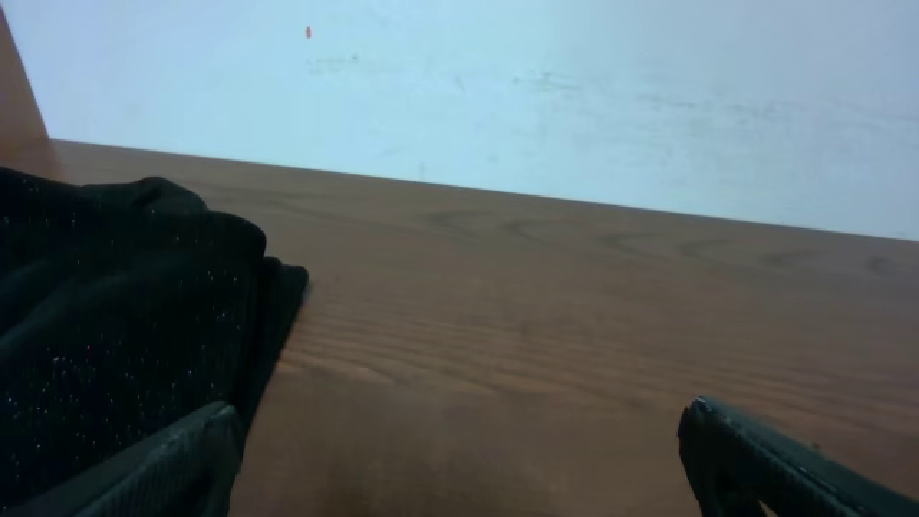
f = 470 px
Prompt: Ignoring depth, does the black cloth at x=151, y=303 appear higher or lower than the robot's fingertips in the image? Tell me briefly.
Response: In the image, the black cloth at x=151, y=303 appears higher than the robot's fingertips.

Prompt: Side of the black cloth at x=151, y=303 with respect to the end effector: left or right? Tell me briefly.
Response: Hmm, left.

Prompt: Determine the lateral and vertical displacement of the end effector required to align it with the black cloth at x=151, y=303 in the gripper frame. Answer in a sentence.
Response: It's 174mm to the left and 63mm down.

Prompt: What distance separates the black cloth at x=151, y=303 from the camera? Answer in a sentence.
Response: It's 258mm away.

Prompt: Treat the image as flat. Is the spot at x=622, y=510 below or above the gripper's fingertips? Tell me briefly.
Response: The spot at x=622, y=510 appears below the gripper's fingertips in the image.

